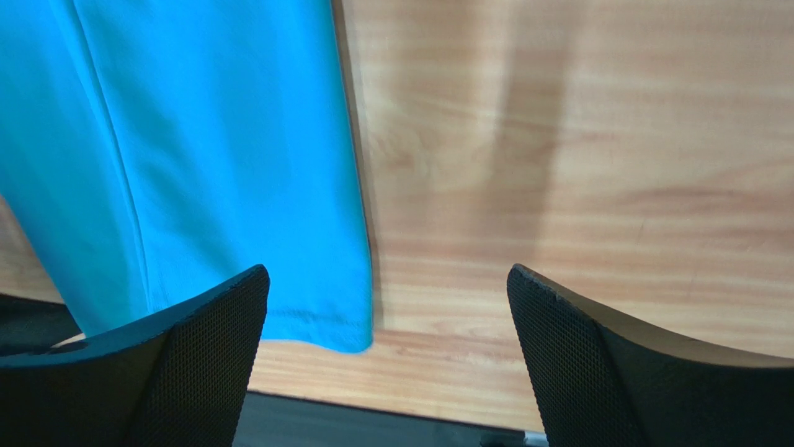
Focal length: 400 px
Prompt: Would the teal-blue cloth at (180,176) remain out ahead of the end effector after it moves 36 millimetres forward?
Response: Yes

Prompt: Quick one: lateral offset from the jaws to the teal-blue cloth at (180,176)?
Response: Left by 108 millimetres

